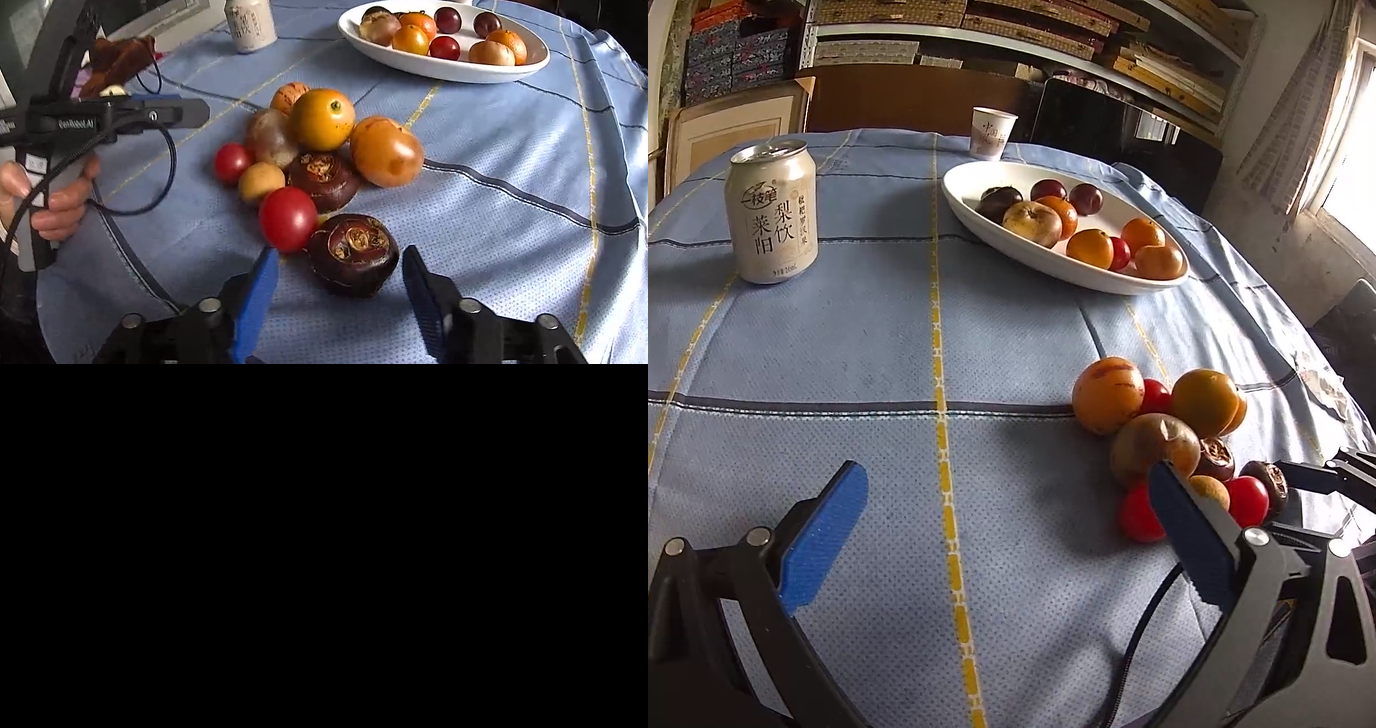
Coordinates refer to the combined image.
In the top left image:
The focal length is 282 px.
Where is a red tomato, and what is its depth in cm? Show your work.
Pixel: (288, 219)
Endpoints: (260, 201), (311, 234)
Span in pixels = sqrt((311 - 260)^2 + (234 - 201)^2) = 61 px
Physical span ≈ 3.0 cm
Distance from the camera = focal length * physical span / span in pixels = 282 * 3.0 / 61 = 13.9 cm
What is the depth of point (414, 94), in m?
0.240
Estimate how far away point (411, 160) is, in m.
0.152
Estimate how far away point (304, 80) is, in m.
0.279
